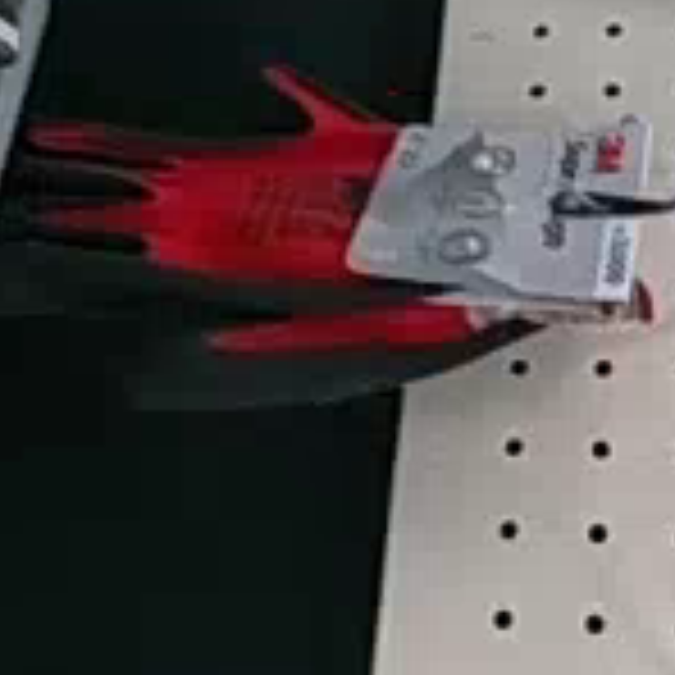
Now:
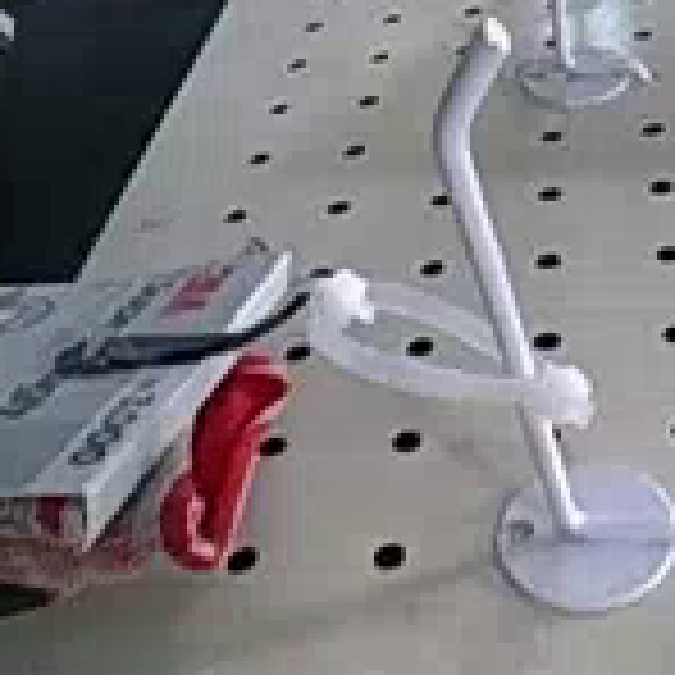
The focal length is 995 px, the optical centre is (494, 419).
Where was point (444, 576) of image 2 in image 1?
out of view
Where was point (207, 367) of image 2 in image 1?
[640, 218]
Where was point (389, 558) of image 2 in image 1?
out of view
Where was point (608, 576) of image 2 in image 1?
out of view
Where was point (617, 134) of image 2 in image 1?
out of view
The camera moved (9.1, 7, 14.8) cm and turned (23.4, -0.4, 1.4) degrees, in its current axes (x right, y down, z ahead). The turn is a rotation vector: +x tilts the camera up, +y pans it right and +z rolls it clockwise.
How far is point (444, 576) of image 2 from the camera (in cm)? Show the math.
Match in image 1: out of view, so can't triangulate
Depth by eye ≈ 18.3 cm
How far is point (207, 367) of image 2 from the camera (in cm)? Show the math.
Match in image 1: (640, 218)
Lens distortion: small
With the camera's turn undone = (640, 218) rotated by (-23.4, 0.4, -1.4) degrees = (647, 626)
Disparity in x = 647 − 207 = 440 px
Pixels from centre = 647 − 494 = 153 px
Depth = (focal length × move right − pixels from centre × move ahead) ÷ disparity = (995 × 9.1 − 153 × 14.8) ÷ 440 = (9054.5 − 2264.4) ÷ 440 = 6790.1 ÷ 440 = 15.4 cm
